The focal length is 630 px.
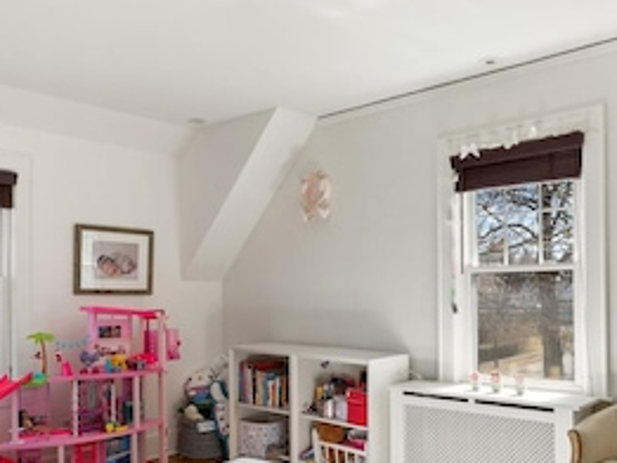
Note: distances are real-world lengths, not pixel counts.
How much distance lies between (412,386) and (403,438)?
12.1 inches

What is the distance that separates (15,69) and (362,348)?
263cm

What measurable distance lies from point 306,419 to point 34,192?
2316 mm

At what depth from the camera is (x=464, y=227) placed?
380 centimetres

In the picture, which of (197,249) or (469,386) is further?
(197,249)

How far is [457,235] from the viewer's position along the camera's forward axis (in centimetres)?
378

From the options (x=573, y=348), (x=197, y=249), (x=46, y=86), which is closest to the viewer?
(x=573, y=348)

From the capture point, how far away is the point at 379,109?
4.23 m

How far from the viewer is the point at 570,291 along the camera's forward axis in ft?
11.0

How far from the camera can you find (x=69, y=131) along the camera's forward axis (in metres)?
4.48

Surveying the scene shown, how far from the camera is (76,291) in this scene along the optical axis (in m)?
4.49

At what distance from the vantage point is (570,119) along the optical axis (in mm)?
3344

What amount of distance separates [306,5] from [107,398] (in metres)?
2.82

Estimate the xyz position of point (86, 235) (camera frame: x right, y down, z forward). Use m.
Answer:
(-1.51, 0.05, 4.55)

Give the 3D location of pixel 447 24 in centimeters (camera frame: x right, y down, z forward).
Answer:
(66, -94, 297)

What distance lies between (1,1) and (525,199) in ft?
8.99

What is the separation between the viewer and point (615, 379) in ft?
10.1

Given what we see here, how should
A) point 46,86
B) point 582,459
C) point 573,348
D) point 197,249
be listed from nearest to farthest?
point 582,459, point 573,348, point 46,86, point 197,249

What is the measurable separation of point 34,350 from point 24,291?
1.29 ft

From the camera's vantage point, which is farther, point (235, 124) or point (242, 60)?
point (235, 124)

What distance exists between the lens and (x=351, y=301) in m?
4.35

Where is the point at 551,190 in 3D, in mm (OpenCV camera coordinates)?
(1370, -221, 3458)

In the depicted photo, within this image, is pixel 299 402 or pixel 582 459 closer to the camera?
pixel 582 459
